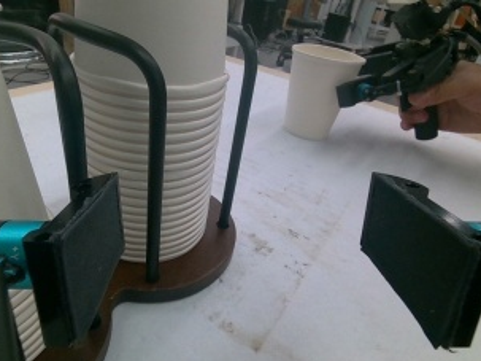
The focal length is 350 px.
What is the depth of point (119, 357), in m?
0.16
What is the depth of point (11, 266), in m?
0.07
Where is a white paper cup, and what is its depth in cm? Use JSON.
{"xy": [326, 67], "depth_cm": 34.6}
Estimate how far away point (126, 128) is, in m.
0.15
